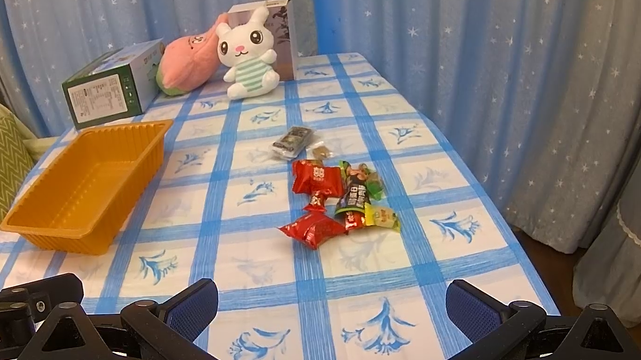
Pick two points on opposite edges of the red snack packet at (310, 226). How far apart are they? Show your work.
Physical size ≈ 3.5 cm
Edges: (304, 214), (320, 244)
Size in the image = √((320 - 304)² + (244 - 214)²) = 34 px
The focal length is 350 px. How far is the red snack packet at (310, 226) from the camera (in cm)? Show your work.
Depth = focal length × physical size / size in the image = 350 × 3.5 / 34 = 36.0 cm
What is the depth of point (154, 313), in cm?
8.4
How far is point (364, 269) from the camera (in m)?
0.358
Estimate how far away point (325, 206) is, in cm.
43.7
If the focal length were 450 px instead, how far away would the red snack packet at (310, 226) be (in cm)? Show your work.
Depth = focal length × physical size / size in the image = 450 × 3.5 / 34 = 46.3 cm
